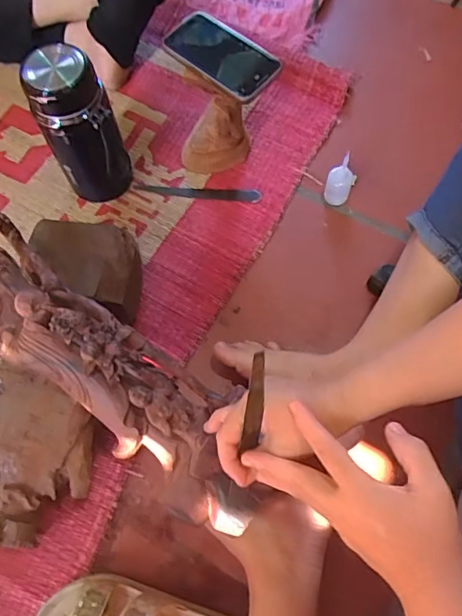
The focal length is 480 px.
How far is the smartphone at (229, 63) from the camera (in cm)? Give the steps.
Edge pixels: (177, 25), (267, 85)
Actual span parallel to the image plane ≈ 13.6 cm
Span in pixels = √((267 - 177)² + (85 - 25)²) = 108 px
Depth = focal length × actual span / span in pixels = 480 × 13.6 / 108 = 60.4 cm
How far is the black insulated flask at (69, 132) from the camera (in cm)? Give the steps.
Edge pixels: (40, 47), (115, 198)
Actual span parallel to the image plane ≈ 22.9 cm
Span in pixels = √((115 - 40)² + (198 - 47)²) = 169 px
Depth = focal length × actual span / span in pixels = 480 × 22.9 / 169 = 65.0 cm
